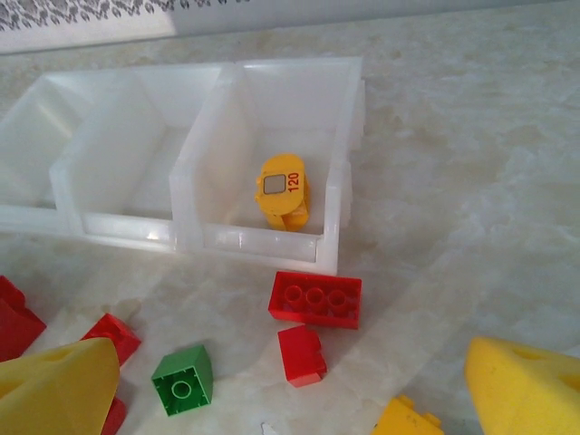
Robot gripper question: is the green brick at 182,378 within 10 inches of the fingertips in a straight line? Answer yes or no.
yes

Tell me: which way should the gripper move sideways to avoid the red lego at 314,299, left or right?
left

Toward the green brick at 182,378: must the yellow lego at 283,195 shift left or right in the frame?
left

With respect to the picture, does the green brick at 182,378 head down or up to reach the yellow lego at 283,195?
up

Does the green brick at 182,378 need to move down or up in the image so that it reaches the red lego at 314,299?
up

